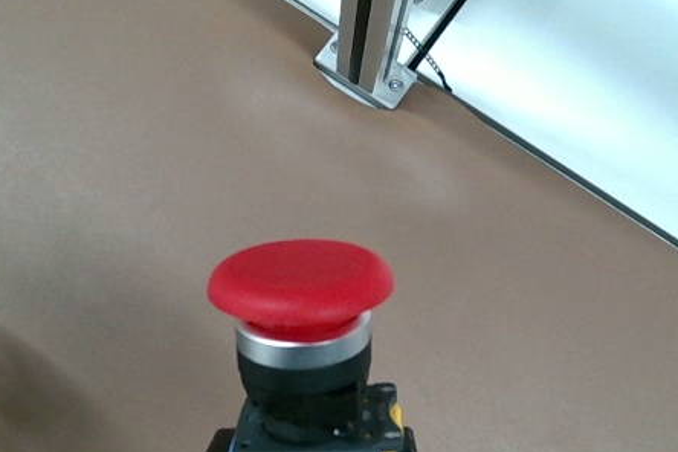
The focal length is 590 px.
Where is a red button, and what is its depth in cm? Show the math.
Location: (298, 290)
Edges: (208, 290), (391, 290)
Span in pixels = 391 − 208 = 183 px
Real span ≈ 4.0 cm
Depth = focal length × real span / span in pixels = 590 × 4.0 / 183 = 12.9 cm
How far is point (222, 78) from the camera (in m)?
0.50
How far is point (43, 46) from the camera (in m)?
0.50
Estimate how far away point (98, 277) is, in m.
0.46
